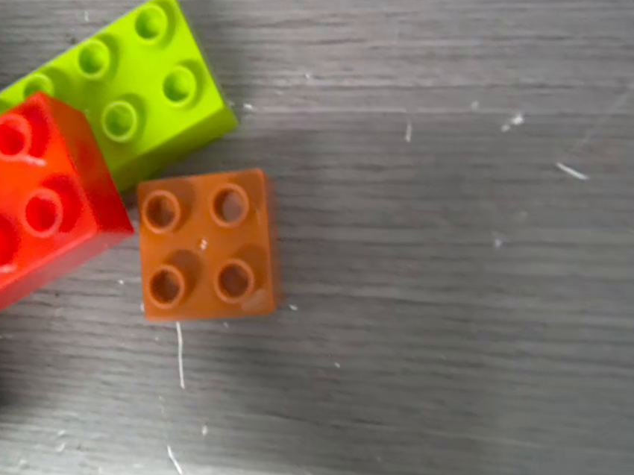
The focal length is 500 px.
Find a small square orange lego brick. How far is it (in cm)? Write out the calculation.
Position in the image: (205, 217)
Opposite edges: (140, 250), (274, 241)
Apparent size = √((274 - 140)² + (250 - 241)²) = 134 px
Real size ≈ 3.2 cm
Distance from the camera = focal length × real size / apparent size = 500 × 3.2 / 134 = 11.9 cm
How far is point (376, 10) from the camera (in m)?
0.133
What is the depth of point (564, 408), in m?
0.121
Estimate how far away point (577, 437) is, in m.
0.120
